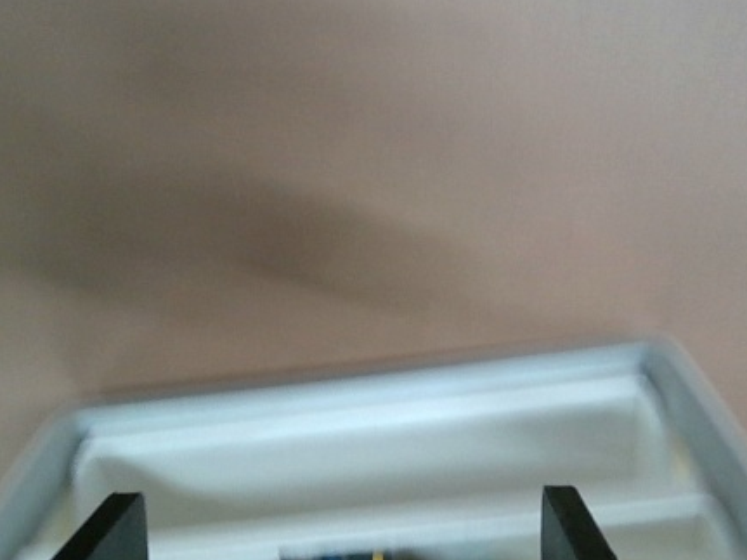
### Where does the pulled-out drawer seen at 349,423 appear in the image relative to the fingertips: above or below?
Above.

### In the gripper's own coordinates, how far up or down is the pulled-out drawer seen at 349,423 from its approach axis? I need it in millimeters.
26 mm down.

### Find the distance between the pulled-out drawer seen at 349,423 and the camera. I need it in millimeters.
298 mm.

